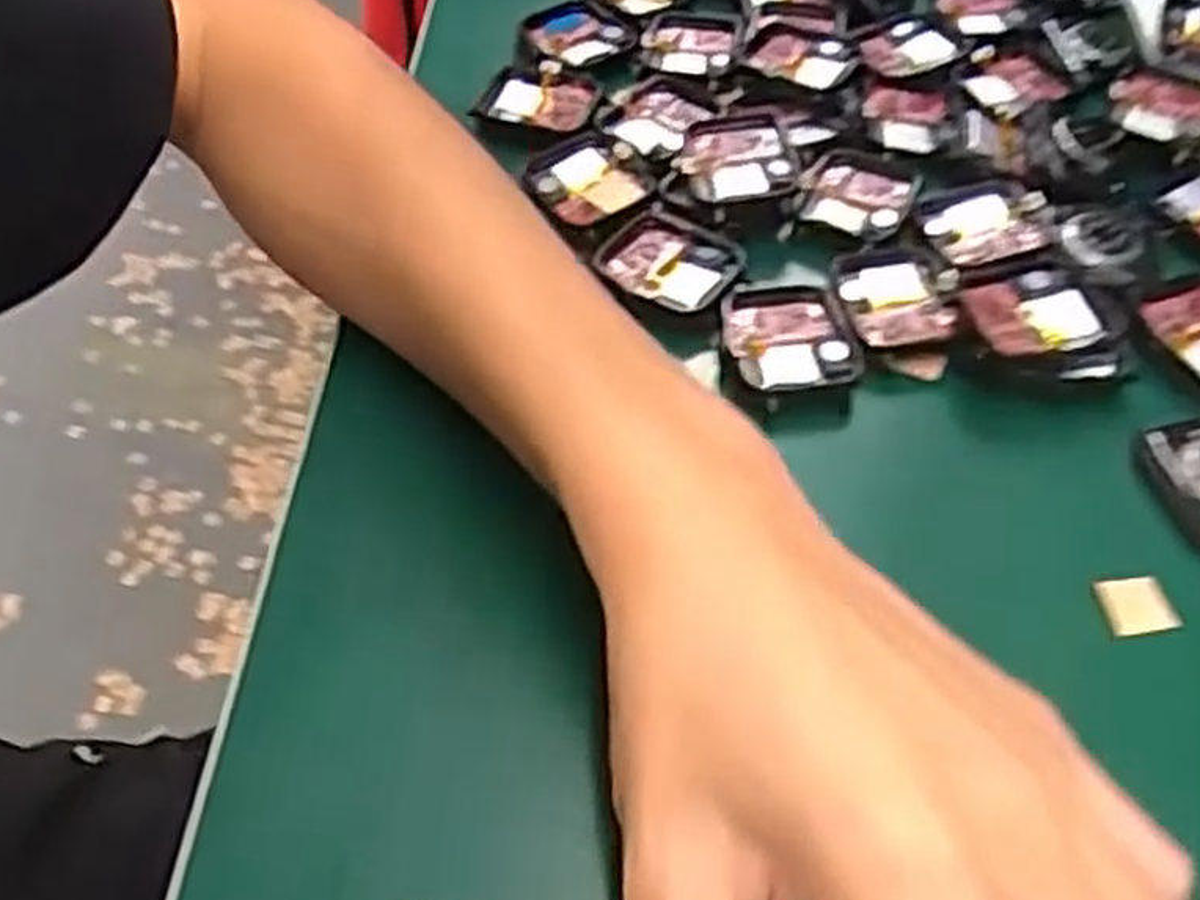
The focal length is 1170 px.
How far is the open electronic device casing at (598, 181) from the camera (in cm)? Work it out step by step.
Edge pixels: (538, 205), (640, 155)
Real size ≈ 4.0 cm
Apparent size = √((640 − 538)² + (205 − 155)²) = 114 px
Distance = focal length × real size ÷ apparent size = 1170 × 4.0 ÷ 114 = 41.1 cm
